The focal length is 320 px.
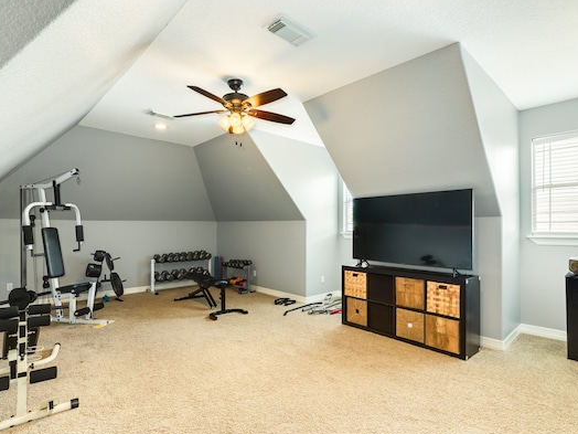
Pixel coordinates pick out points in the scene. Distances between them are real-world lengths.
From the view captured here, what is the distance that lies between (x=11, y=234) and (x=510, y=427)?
698cm

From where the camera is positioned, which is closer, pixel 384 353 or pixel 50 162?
pixel 384 353

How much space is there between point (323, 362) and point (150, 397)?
1.63 m

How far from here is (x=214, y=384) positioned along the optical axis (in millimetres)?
2728

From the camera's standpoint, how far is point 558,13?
2365mm

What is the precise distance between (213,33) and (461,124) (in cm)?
239

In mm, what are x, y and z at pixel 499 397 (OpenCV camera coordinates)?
(1687, 1453, 2646)

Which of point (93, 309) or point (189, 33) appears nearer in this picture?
point (189, 33)

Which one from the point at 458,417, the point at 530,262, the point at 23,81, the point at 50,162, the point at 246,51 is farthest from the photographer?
the point at 50,162

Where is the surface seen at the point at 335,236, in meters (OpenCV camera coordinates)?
(0.91, 0.40, 6.43)

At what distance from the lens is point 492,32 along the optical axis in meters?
2.57

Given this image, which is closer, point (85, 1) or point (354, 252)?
point (85, 1)

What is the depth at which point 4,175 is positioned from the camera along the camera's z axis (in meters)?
4.24

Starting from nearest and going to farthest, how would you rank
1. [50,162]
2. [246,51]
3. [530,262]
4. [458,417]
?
1. [458,417]
2. [246,51]
3. [530,262]
4. [50,162]

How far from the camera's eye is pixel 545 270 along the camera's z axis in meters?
4.11

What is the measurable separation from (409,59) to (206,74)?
74.7 inches

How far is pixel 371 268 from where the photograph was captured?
14.2 ft

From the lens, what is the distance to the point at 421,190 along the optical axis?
403 cm

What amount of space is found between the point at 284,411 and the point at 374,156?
114 inches

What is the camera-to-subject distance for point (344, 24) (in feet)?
7.98

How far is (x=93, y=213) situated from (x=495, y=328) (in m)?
6.61

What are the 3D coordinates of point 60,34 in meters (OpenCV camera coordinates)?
(-0.97, -0.77, 1.33)

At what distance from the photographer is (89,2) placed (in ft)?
4.18
